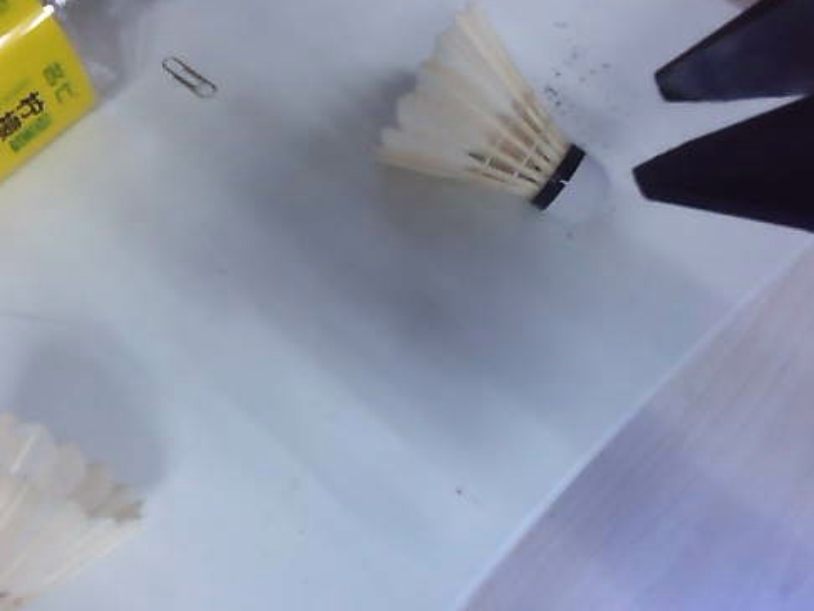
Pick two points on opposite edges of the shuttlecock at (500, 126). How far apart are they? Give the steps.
Actual size ≈ 6.8 cm
Opposite edges: (417, 75), (575, 173)
Size in the image = √((575 − 417)² + (173 − 75)²) = 186 px
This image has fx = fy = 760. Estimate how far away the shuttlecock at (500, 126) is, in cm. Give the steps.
Distance from the camera = focal length × actual size / size in the image = 760 × 6.8 / 186 = 27.8 cm
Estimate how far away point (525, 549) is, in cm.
30.9
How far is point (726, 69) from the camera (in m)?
0.218
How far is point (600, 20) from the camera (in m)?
0.343
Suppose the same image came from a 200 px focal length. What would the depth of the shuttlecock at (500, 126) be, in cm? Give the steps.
Distance from the camera = focal length × actual size / size in the image = 200 × 6.8 / 186 = 7.3 cm
